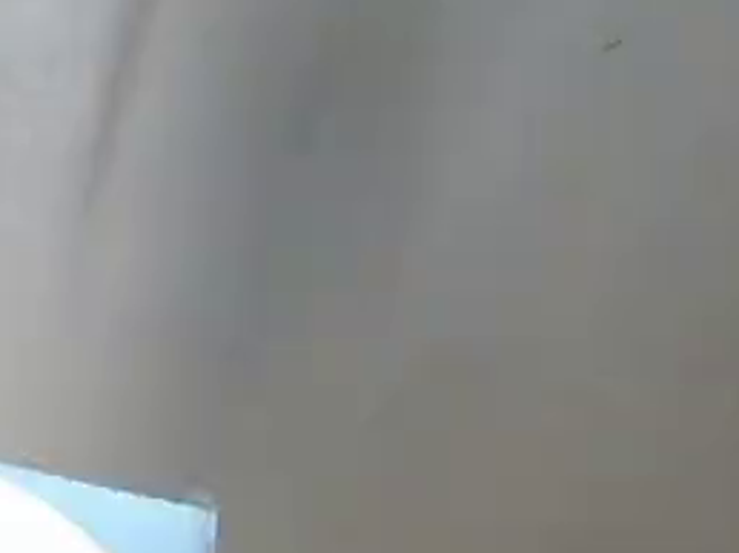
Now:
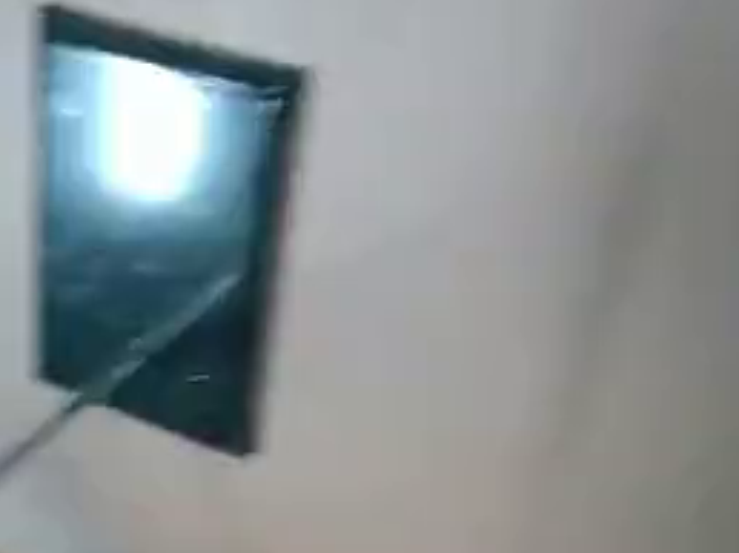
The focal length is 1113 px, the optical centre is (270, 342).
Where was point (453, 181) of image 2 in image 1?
out of view
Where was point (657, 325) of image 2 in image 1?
[146, 189]
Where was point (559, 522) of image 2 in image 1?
[71, 370]
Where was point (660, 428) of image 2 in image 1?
[146, 287]
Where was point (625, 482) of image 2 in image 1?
[121, 337]
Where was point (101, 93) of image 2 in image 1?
out of view
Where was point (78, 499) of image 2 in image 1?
out of view
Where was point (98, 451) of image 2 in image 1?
out of view
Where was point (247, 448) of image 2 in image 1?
out of view
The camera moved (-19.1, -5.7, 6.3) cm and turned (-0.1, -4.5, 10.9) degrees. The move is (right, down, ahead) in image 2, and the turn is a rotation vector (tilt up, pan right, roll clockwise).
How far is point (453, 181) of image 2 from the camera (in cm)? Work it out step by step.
In image 1: out of view, so can't triangulate
Depth ≈ 47.0 cm
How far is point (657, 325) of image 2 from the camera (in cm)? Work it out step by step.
In image 1: (146, 189)
Lens distortion: small
With the camera's turn undone = (146, 189) rotated by (0.1, 4.5, -10.9) degrees = (207, 206)
Parallax in x = 207 − 657 = -450 px
Pixels from centre = 207 − 270 = -63 px
Depth = (focal length × move right − pixels from centre × move ahead) / parallax = (1113 × (-19.1) − (-63) × 6.3) / (-450) = (-21258.3 − (-396.9)) / (-450) = -20861.4 / (-450) = 46.4 cm
